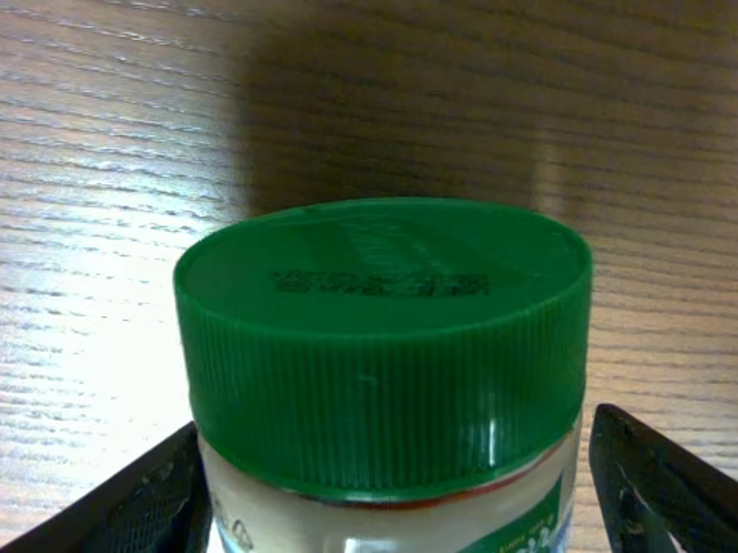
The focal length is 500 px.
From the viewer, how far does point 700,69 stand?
4.26 inches

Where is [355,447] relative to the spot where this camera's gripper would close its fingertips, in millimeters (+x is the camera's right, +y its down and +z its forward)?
(-6, -12, -28)

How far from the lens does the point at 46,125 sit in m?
0.102

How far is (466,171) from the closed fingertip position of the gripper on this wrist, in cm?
6.4

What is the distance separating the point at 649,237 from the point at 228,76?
106 millimetres

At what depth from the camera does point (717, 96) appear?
11.1 centimetres

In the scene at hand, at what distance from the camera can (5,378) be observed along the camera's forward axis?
122mm

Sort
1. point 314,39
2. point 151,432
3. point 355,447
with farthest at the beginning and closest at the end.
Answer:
point 151,432, point 314,39, point 355,447

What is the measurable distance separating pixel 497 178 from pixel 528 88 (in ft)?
0.067

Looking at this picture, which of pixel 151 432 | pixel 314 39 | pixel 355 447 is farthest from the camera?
pixel 151 432

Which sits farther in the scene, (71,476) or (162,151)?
(71,476)

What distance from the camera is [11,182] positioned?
106 mm

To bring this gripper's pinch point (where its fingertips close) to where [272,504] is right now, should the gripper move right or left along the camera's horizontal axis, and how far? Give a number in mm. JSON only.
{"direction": "left", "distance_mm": 18}

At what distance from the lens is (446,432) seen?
0.067m

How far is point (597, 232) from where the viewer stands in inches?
4.76

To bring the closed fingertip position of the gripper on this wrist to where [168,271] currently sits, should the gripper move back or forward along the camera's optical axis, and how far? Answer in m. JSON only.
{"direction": "forward", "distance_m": 0.021}

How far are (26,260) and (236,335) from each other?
0.073m

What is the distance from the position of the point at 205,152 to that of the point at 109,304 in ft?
0.140

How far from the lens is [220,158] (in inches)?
4.23

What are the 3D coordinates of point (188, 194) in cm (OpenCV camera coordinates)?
(-3.9, -1.8, 11.0)

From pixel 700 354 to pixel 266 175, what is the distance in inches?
5.04

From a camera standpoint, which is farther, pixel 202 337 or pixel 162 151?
pixel 162 151

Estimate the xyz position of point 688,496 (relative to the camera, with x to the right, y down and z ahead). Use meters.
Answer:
(0.041, 0.029, 0.062)

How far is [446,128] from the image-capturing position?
10.9 cm

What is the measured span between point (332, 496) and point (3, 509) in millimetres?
119

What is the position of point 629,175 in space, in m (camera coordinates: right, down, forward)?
(0.062, -0.024, 0.116)

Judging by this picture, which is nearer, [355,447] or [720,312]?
[355,447]
